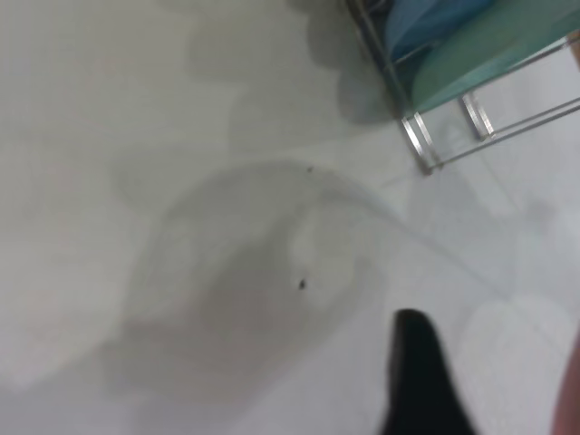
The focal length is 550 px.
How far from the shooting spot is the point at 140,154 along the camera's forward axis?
233 millimetres

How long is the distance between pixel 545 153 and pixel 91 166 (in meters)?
0.416

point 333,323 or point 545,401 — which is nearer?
point 333,323

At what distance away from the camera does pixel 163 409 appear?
21.4 centimetres

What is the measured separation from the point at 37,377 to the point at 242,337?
0.279 ft

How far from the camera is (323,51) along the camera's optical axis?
330mm

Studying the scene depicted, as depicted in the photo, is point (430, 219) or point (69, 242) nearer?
point (69, 242)

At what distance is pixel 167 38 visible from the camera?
25.7cm

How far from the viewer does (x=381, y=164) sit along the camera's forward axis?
34.1 centimetres

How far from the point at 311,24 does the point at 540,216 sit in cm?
26.3

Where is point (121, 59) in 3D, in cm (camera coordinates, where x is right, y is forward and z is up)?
(-7.4, 23.8, 7.0)

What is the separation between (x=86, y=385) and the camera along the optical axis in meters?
0.197

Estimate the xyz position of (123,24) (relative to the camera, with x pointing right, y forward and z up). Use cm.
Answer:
(-7.5, 24.3, 8.7)

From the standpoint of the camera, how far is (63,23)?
22.5 centimetres

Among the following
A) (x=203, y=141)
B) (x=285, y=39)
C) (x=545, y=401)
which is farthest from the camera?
(x=545, y=401)

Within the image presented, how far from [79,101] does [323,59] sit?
0.511 ft

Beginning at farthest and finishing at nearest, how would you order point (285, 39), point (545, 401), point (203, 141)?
1. point (545, 401)
2. point (285, 39)
3. point (203, 141)

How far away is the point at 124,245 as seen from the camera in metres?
0.219

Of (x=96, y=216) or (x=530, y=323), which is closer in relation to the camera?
(x=96, y=216)

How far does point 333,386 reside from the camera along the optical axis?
273mm

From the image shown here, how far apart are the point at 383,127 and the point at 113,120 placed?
180mm

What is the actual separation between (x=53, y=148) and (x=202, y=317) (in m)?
0.089

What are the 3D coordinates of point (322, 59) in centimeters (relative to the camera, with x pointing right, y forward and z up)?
(1.5, 32.7, 9.7)
